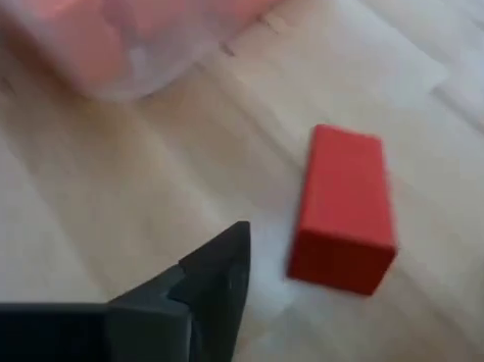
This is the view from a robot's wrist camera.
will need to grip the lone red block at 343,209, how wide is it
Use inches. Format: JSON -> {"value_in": 1}
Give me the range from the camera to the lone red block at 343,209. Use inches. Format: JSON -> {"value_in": 4}
